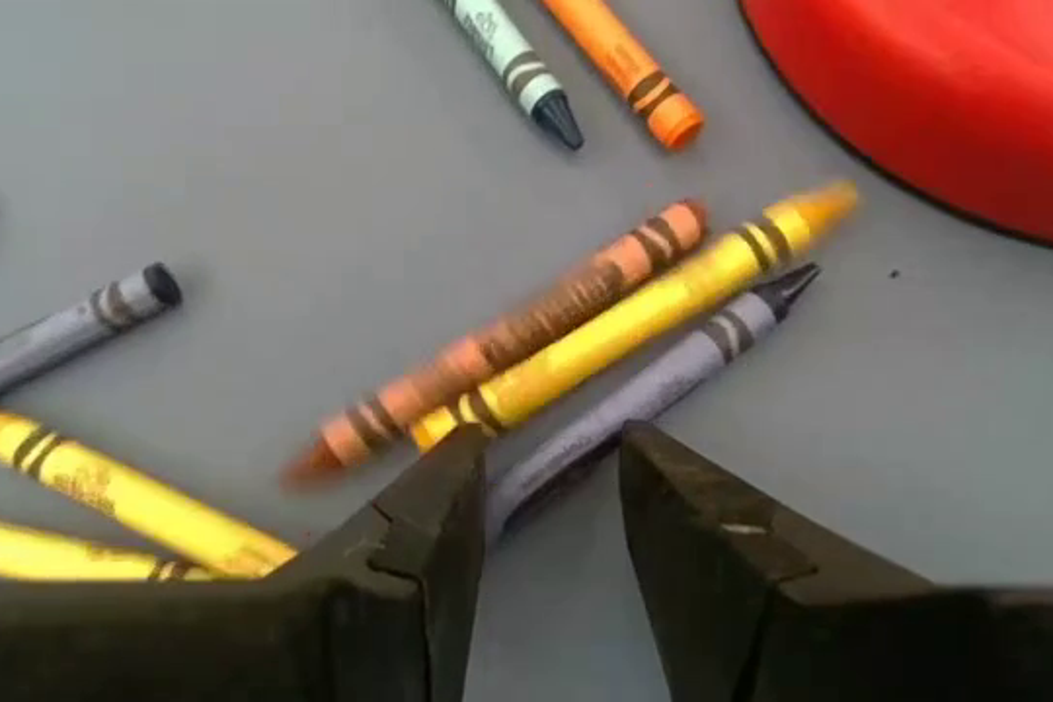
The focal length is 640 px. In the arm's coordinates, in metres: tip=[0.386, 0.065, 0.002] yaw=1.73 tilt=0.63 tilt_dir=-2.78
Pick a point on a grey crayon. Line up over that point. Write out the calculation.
Grey crayon: pixel (673, 371)
Spot straight below the gripper: (560, 457)
Error right in the picture ≈ 0.021 m
Error up in the picture ≈ 0.016 m
Picture right, in the arm's axes = (cos(yaw), sin(yaw)) = (cos(1.73), sin(1.73)) = (-0.159, 0.987)
Picture up, in the arm's axes = (-sin(yaw), cos(yaw)) = (-0.987, -0.159)
Move = error right * picture right + error up * picture up = 0.021 * (-0.159, 0.987) + 0.016 * (-0.987, -0.159) = (-0.019, 0.018) m
Goal = tip + move = (0.386, 0.065) + (-0.019, 0.018) = (0.367, 0.083) m
Distance to move = sqrt((-0.019)^2 + 0.018^2) = 0.026 m
Lined up to begin with (within 0.02 m)? 0.026 >= 0.02, so no
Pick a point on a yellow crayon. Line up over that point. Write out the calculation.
Yellow crayon: pixel (634, 322)
Spot straight below the gripper: (560, 457)
Error right in the picture ≈ 0.014 m
Error up in the picture ≈ 0.024 m
Picture right, in the arm's axes = (cos(yaw), sin(yaw)) = (cos(1.73), sin(1.73)) = (-0.159, 0.987)
Picture up, in the arm's axes = (-sin(yaw), cos(yaw)) = (-0.987, -0.159)
Move = error right * picture right + error up * picture up = 0.014 * (-0.159, 0.987) + 0.024 * (-0.987, -0.159) = (-0.026, 0.010) m
Goal = tip + move = (0.386, 0.065) + (-0.026, 0.010) = (0.360, 0.075) m
Distance to move = sqrt((-0.026)^2 + 0.010^2) = 0.028 m
Lined up to begin with (within 0.02 m)? 0.028 >= 0.02, so no
